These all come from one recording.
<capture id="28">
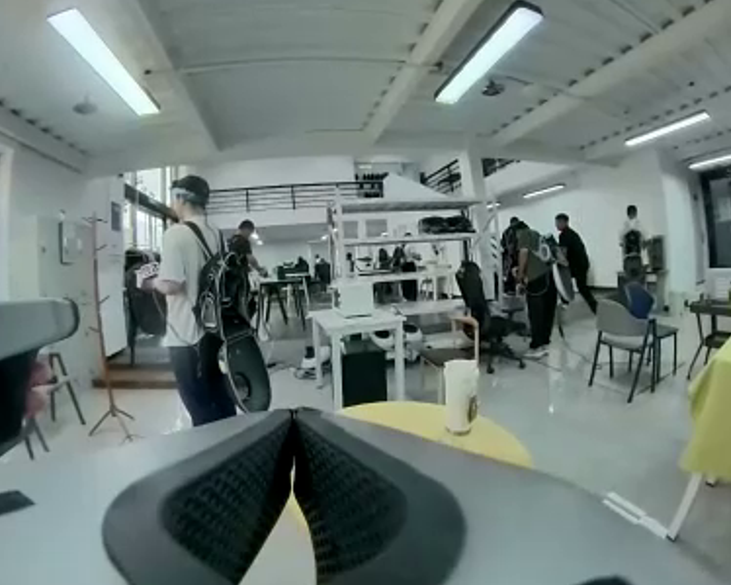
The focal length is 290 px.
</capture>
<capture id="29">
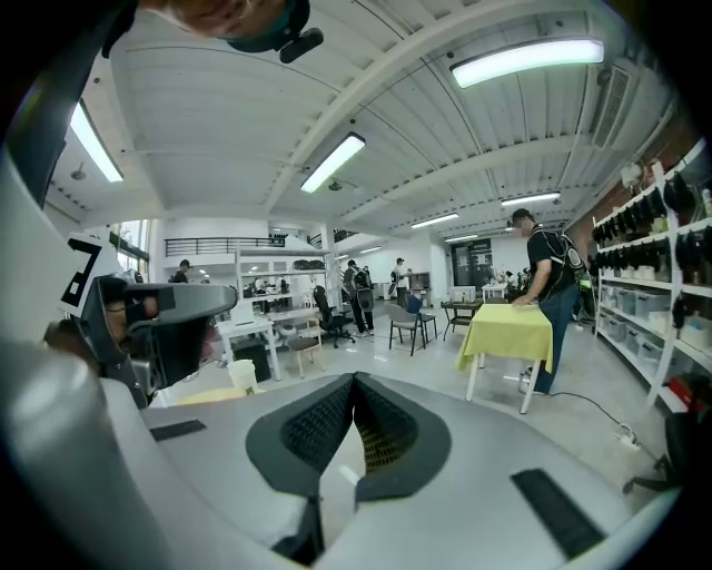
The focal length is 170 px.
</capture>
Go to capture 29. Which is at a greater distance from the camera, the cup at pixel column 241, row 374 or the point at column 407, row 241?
the point at column 407, row 241
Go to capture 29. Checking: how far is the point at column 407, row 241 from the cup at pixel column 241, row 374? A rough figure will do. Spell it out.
seventeen feet
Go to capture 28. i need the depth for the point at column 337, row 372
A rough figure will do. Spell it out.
seven feet
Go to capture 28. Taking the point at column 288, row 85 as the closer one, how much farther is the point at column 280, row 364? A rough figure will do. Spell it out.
four feet
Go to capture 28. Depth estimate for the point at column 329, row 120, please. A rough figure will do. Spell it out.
ten feet
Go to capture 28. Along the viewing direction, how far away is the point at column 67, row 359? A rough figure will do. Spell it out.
six feet
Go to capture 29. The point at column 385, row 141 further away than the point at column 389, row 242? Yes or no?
no
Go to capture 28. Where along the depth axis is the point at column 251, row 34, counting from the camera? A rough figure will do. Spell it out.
five feet
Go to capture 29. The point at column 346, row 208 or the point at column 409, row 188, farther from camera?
the point at column 346, row 208
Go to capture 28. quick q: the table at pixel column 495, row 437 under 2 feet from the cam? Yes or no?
no
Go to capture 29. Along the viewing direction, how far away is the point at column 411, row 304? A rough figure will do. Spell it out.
ten feet
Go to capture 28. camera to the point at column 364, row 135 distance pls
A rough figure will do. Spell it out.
eleven feet
